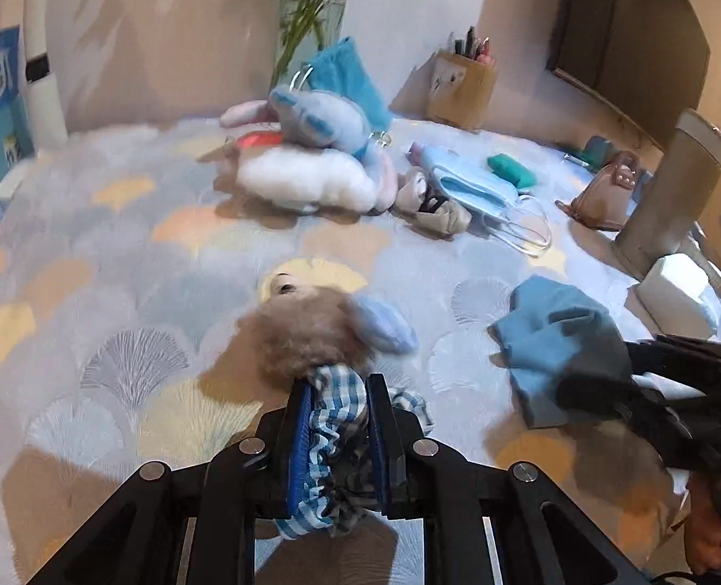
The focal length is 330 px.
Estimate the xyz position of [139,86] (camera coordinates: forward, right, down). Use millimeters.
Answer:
(285, -274, -267)

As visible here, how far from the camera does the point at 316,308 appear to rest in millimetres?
117

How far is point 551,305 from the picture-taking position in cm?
16.4

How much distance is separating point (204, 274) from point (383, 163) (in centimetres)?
15.0

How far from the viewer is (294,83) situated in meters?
0.274

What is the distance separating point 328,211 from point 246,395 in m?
0.139

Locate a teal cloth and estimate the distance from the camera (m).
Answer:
(348, 75), 0.309 m

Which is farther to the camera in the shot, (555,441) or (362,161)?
(362,161)

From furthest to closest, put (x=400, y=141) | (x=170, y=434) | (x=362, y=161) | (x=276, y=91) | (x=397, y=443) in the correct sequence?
(x=400, y=141) > (x=362, y=161) > (x=276, y=91) > (x=170, y=434) > (x=397, y=443)

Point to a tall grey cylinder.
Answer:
(673, 193)

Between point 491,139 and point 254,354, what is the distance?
458 mm

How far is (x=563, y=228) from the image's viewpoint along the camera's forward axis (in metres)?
0.281

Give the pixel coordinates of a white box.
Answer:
(677, 289)

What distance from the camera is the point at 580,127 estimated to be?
60.1 cm

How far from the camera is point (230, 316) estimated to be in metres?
0.147

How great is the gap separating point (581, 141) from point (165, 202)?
35.39 inches

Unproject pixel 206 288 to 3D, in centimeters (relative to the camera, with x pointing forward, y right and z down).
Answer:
(15.5, -7.8, -0.2)

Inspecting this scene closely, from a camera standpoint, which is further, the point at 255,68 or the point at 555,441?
the point at 255,68

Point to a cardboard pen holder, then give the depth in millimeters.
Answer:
[463,86], 379 millimeters

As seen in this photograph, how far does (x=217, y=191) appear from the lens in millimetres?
216

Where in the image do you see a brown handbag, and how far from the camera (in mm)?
[602, 193], 275 mm

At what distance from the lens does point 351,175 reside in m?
0.199

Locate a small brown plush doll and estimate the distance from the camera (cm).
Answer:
(305, 335), 11.1 cm
